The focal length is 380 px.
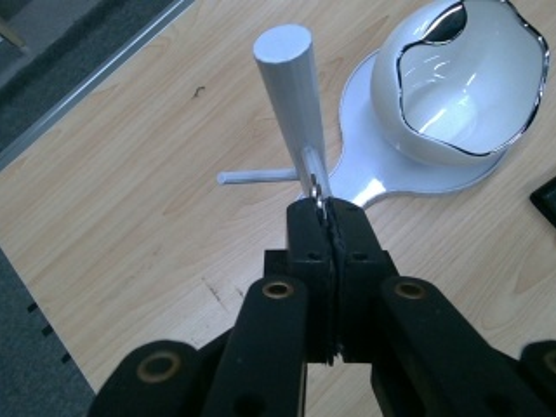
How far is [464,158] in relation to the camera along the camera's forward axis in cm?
29.2

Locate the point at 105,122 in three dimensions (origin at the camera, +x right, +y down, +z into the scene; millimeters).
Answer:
(-198, -98, 433)

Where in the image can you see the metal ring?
(315, 185)

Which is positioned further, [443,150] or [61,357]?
[61,357]

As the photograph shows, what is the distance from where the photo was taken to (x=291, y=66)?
0.127m

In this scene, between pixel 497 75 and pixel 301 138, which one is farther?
pixel 497 75

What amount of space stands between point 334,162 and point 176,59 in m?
0.224

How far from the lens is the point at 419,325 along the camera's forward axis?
2.46 inches

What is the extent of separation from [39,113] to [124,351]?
1086 mm

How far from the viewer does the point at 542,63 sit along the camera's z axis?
11.37 inches

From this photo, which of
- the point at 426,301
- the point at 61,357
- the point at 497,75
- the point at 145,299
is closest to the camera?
the point at 426,301

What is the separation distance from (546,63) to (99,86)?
449 millimetres

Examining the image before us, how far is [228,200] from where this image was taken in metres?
0.388

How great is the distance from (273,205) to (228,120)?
4.29 inches

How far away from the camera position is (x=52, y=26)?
1240mm

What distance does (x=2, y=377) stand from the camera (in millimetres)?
1041

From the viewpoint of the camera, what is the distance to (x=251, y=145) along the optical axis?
39.9cm

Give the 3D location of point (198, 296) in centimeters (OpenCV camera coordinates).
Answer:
(-7.7, 8.6, 36.9)
